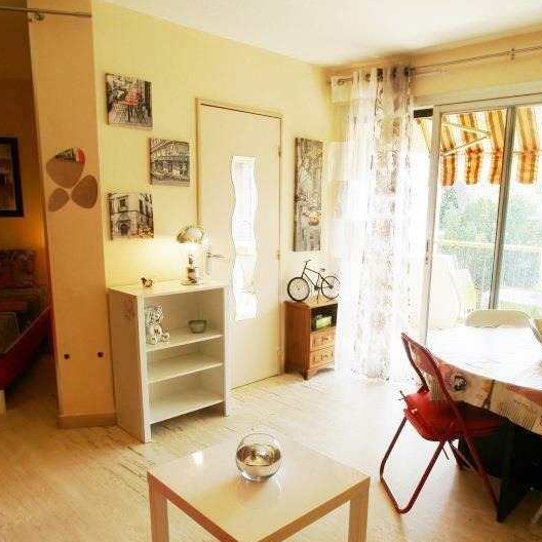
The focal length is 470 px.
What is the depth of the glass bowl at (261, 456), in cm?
169.5
